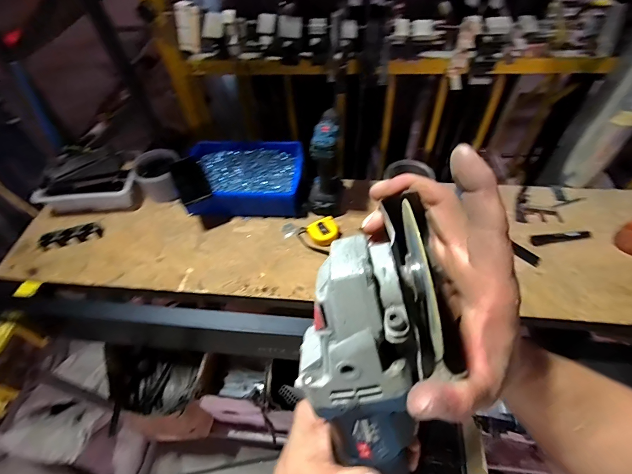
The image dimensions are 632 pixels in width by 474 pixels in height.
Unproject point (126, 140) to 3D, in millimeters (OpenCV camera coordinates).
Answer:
(-590, -300, 1082)

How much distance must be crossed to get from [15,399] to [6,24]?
0.81m

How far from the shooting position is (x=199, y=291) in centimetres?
75.0

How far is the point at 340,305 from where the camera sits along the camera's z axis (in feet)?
0.63

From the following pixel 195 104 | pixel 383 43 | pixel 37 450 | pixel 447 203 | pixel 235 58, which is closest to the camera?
pixel 447 203

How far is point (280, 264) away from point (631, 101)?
33.21 inches

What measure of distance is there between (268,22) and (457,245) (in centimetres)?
74.7

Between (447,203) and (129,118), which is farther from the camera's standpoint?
(129,118)

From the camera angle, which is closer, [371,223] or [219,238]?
[371,223]

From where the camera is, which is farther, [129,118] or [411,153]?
[411,153]

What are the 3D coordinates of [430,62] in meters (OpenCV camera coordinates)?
(0.287, -0.438, 0.874)

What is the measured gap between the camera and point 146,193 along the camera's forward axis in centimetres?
93.0

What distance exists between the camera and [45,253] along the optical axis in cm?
83.5

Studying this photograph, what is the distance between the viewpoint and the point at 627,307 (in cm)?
70.0

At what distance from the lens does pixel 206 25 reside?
77.6cm

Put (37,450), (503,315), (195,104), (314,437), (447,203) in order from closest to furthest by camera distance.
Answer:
1. (503,315)
2. (447,203)
3. (314,437)
4. (195,104)
5. (37,450)

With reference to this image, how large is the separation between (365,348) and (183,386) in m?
1.18

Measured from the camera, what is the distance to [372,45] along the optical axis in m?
0.82

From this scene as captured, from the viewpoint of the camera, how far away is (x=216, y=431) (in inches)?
49.98

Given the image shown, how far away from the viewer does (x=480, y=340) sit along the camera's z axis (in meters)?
0.20

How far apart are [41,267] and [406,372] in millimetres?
940

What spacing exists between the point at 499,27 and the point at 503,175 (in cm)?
132.1

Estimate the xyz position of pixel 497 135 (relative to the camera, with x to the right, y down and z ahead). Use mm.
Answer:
(947, -530, 1822)
